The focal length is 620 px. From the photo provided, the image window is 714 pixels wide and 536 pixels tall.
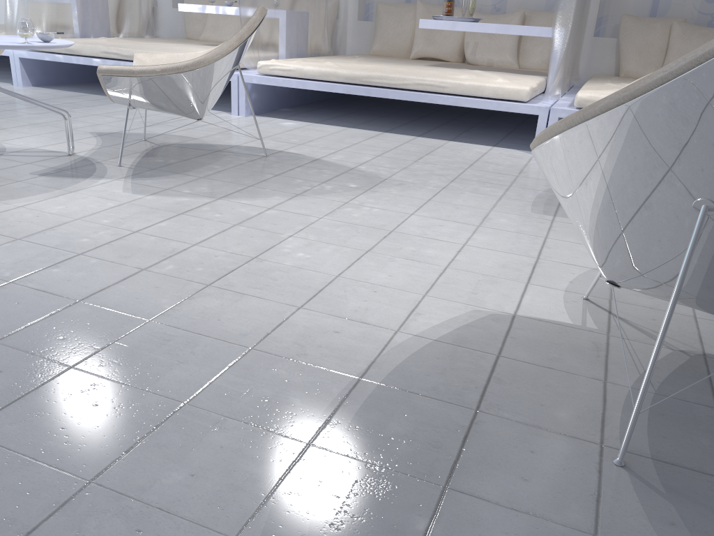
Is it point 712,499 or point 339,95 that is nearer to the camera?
point 712,499

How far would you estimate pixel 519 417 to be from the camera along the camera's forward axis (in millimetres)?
1260

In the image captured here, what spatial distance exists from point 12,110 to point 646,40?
4.89 m

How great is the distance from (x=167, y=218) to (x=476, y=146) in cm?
238

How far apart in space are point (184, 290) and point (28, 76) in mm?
4645

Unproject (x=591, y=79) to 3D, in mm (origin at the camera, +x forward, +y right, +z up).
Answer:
(4776, 1812, 1457)

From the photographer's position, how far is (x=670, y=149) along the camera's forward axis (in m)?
1.04

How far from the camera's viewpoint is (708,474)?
1130 millimetres

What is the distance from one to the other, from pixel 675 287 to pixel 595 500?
1.30 ft

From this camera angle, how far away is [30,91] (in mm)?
5094

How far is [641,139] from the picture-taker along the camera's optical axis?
1.07 meters

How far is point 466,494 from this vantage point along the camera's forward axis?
3.42 feet

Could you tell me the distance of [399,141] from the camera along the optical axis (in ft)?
13.3

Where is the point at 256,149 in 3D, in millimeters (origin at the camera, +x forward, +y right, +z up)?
(3540, -573, 681)

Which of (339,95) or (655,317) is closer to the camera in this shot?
(655,317)

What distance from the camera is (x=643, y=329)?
1.67 metres

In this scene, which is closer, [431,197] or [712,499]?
[712,499]

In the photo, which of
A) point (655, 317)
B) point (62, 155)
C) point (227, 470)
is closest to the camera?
point (227, 470)

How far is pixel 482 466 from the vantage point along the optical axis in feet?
3.64

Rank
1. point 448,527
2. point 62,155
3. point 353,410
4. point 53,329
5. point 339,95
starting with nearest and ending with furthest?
point 448,527, point 353,410, point 53,329, point 62,155, point 339,95

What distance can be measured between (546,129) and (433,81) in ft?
9.40

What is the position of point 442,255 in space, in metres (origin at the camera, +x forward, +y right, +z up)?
(2.10, 0.29, 0.04)

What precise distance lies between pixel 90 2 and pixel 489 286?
5.64 m
